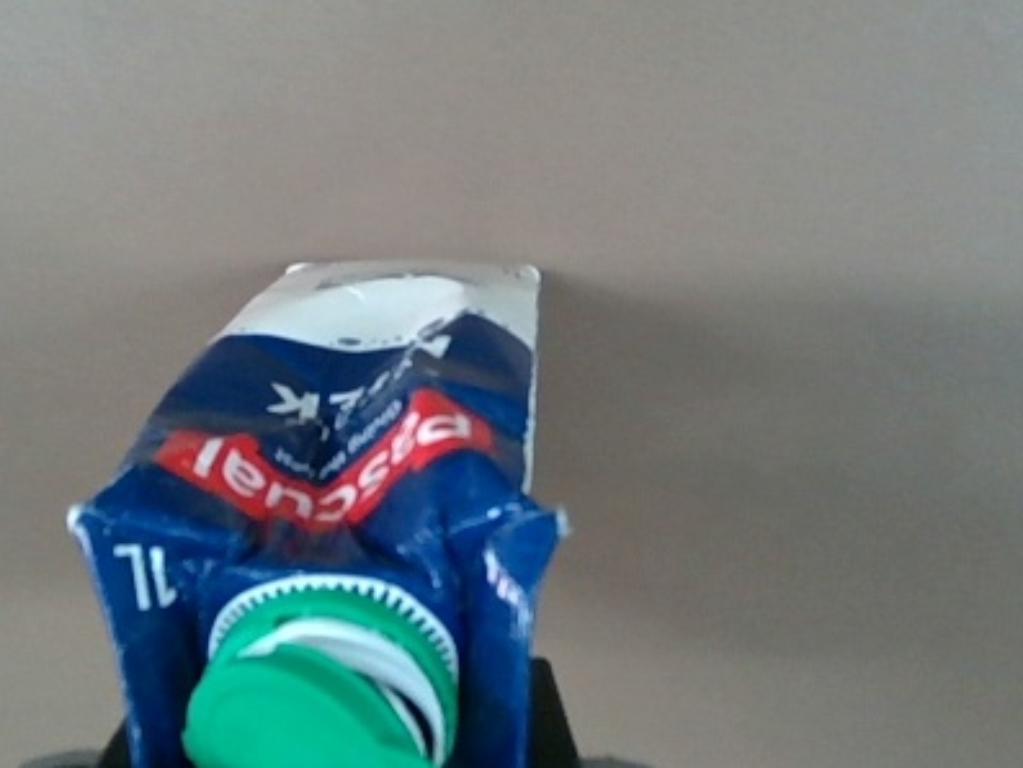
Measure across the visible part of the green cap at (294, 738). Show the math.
Physical span ≈ 3.0 cm
Endpoints: (184, 738), (452, 738)
Span in pixels = 452 - 184 = 268 px
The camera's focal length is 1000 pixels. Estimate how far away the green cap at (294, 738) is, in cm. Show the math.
Distance from the camera = focal length · physical span / span in pixels = 1000 · 3.0 / 268 = 11.2 cm
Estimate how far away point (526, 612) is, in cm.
11.7
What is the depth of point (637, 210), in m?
0.30
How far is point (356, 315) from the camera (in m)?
0.19
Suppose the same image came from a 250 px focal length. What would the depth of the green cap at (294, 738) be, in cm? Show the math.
Distance from the camera = focal length · physical span / span in pixels = 250 · 3.0 / 268 = 2.8 cm
